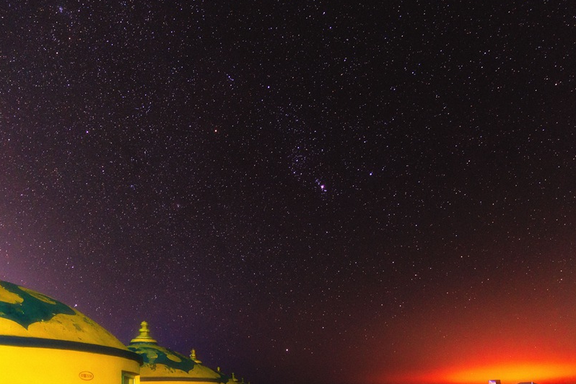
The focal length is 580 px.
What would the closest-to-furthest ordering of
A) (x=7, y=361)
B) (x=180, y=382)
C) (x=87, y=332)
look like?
(x=7, y=361) → (x=87, y=332) → (x=180, y=382)

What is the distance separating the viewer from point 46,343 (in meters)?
11.2

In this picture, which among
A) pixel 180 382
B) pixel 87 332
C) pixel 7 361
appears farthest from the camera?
pixel 180 382

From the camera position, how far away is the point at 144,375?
19.2 m

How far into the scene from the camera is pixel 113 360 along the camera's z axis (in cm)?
1290

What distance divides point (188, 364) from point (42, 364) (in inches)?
468

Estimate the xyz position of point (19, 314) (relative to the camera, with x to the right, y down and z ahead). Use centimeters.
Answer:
(-543, 247, 1166)

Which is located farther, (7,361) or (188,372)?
(188,372)

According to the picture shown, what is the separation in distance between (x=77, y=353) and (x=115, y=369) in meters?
1.37

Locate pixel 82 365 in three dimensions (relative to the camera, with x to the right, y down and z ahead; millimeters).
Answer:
(-4210, 3557, 11833)

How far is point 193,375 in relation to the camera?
21.2m

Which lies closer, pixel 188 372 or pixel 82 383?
pixel 82 383

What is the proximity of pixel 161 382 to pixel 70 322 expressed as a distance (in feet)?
25.6

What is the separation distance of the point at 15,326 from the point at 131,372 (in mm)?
3612

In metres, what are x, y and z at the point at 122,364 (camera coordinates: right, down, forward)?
(-3.82, 3.97, 13.31)

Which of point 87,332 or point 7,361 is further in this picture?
point 87,332

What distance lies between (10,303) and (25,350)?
162 cm

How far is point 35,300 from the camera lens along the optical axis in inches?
510

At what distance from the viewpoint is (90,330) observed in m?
13.1

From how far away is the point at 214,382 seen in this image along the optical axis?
883 inches

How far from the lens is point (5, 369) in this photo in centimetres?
1049

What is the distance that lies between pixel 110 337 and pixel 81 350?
84.3 inches

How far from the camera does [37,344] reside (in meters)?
11.0
